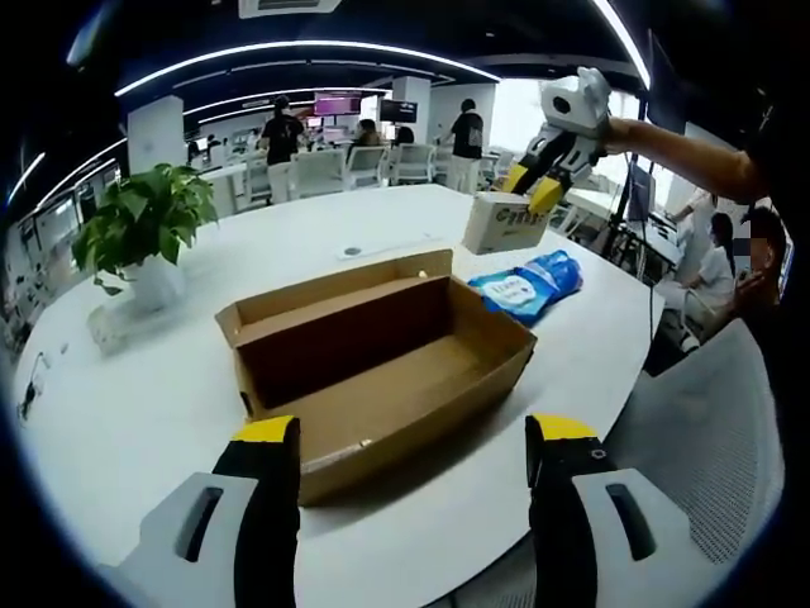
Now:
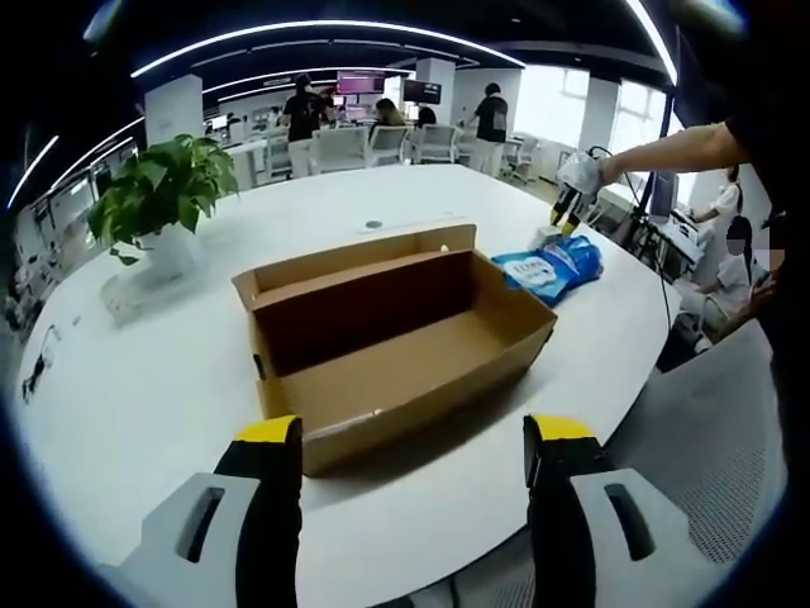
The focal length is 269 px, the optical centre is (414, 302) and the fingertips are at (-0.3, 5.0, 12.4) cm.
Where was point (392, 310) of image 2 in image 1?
[374, 340]
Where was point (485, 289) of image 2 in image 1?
[464, 314]
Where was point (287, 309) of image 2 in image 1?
[271, 344]
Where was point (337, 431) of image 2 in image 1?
[327, 464]
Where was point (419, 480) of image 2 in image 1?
[410, 505]
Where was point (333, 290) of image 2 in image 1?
[316, 323]
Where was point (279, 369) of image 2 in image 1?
[265, 402]
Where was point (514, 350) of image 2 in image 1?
[497, 373]
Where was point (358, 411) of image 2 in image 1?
[347, 442]
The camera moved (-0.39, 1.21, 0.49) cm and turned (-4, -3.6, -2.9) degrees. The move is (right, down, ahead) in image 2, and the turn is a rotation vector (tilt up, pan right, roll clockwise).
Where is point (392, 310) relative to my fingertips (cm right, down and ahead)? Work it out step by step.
In image 1: (374, 340)
Lens distortion: small
With the camera's turn undone = (374, 340) rotated by (4, 3.6, 2.9) degrees = (390, 319)
Shift in y = 319 − 310 = 9 px, too small to triangulate
Estimated depth ≈ 33.5 cm
Right of the camera = (x − centre x) × depth / focal length = (392 − 414) × 33.5 / 269 = -2.7 cm
Down from the camera = (y − centre y) × depth / focal length = (310 − 302) × 33.5 / 269 = 1.0 cm
From the fingertips = (right, down, depth) − fingertips = (-2.7, 1.0, 33.5) − (-0.3, 5.0, 12.4) = (-2.4, -4.0, 21.1) cm
Would the fingertips close on that exact spot? no
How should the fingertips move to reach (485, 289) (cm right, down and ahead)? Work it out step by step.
In image 1: (464, 314)
Lens distortion: small
With the camera's turn undone = (464, 314) rotated by (4, 3.6, 2.9) degrees = (481, 298)
Shift in y = 298 − 289 = 9 px, too small to triangulate
Estimated depth ≈ 34.9 cm
Right of the camera ≈ 9.4 cm
Down from the camera ≈ -1.7 cm
From the fingertips = (right, down, depth) − fingertips = (9.4, -1.7, 34.9) − (-0.3, 5.0, 12.4) = (9.7, -6.7, 22.5) cm
Would the fingertips close on that exact spot? no
